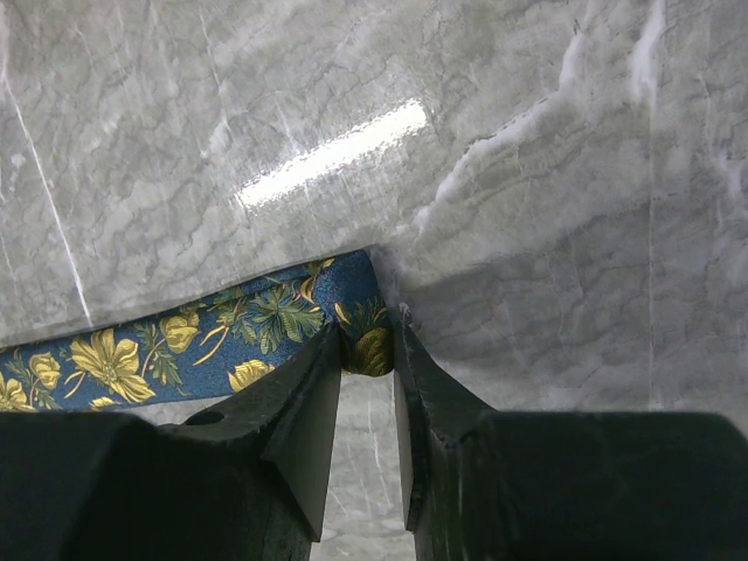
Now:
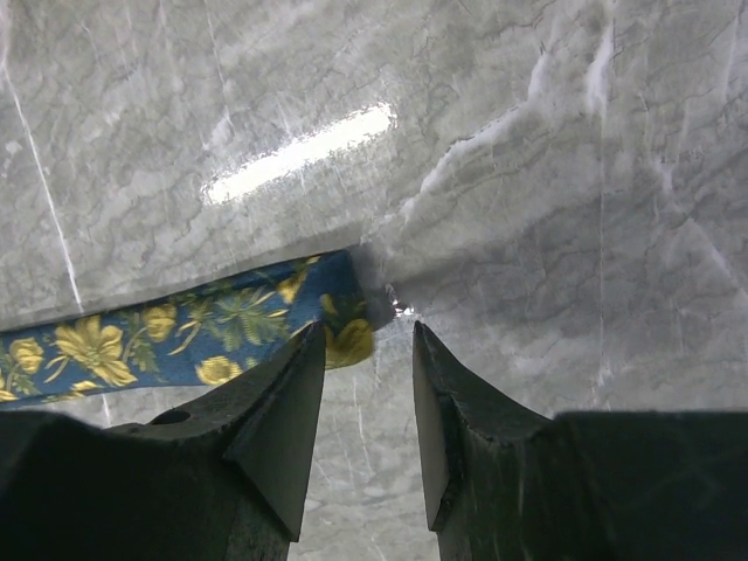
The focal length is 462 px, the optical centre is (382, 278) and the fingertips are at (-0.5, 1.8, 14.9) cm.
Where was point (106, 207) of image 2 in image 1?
[109, 220]
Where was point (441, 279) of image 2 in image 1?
[461, 298]
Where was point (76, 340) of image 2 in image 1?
[91, 355]
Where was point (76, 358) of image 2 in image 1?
[93, 373]
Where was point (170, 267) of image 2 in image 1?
[174, 282]
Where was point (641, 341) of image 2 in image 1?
[700, 372]
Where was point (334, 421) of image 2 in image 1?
[349, 448]
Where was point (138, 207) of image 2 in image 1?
[140, 220]
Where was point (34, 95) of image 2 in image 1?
[34, 105]
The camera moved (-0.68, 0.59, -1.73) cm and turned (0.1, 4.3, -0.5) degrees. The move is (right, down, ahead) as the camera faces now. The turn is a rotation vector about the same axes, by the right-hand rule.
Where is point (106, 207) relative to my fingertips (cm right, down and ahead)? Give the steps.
Same point in image 1: (109, 220)
Lens distortion: small
Without the rotation = (109, 220) rotated by (-0.1, -4.3, 0.5) degrees = (61, 215)
Disparity in x = 61 - 106 = -45 px
Pixels from centre = 61 - 382 = -321 px
Depth = (focal length × move right - pixels from centre × move ahead) / disparity = (462 × (-0.68) - (-321) × (-1.73)) / (-45) = (-314.16 - 555.33) / (-45) = -869.49 / (-45) = 19.3 cm
Right of the camera ≈ -11.7 cm
Down from the camera ≈ -3.0 cm
From the fingertips = (right, down, depth) - fingertips = (-11.7, -3.0, 19.3) - (-0.5, 1.8, 14.9) = (-11.2, -4.8, 4.4) cm
If I closed now, would that point be between the fingertips? no
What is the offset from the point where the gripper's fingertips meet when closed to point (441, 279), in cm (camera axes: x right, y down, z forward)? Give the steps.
Same point in image 1: (461, 298)
Lens distortion: small
Without the rotation = (461, 298) rotated by (-0.1, -4.3, 0.5) degrees = (426, 299)
Disparity in y = 299 - 279 = 20 px
Pixels from centre = 299 - 278 = 21 px
Depth = (focal length × move down - pixels from centre × move ahead) / disparity = (462 × 0.59 - 21 × (-1.73)) / 20 = (272.58 - (-36.33)) / 20 = 308.91 / 20 = 15.4 cm
Right of the camera = (x - centre x) × depth / focal length = (441 - 382) × 15.4 / 462 = 2.0 cm
Down from the camera = (y - centre y) × depth / focal length = (279 - 278) × 15.4 / 462 = 0.0 cm
From the fingertips = (right, down, depth) - fingertips = (2.0, 0.0, 15.4) - (-0.5, 1.8, 14.9) = (2.5, -1.8, 0.5) cm
If I closed now, would that point be between the fingertips? no
